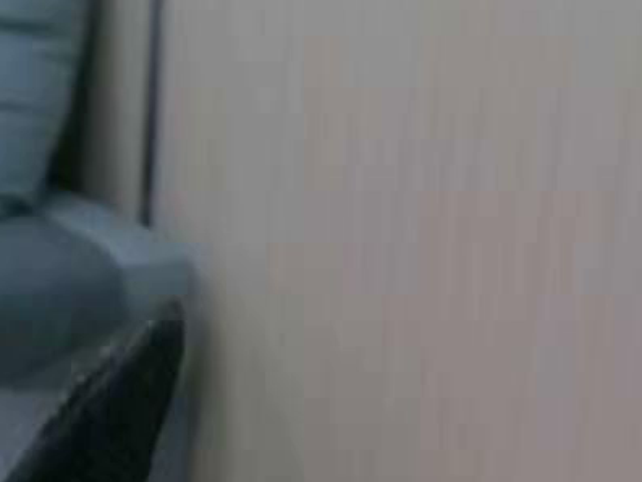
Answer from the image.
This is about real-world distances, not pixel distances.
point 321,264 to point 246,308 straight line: 13 centimetres
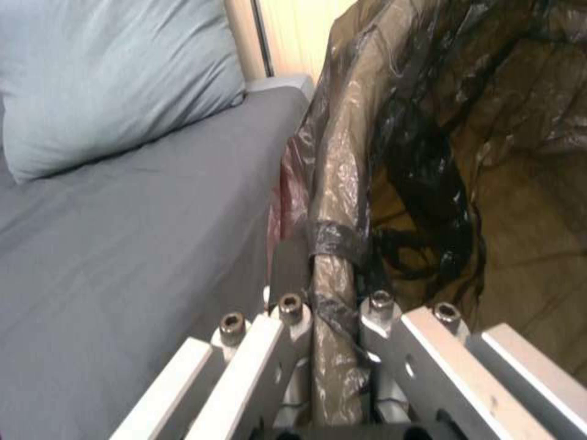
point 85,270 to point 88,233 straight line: 9 centimetres
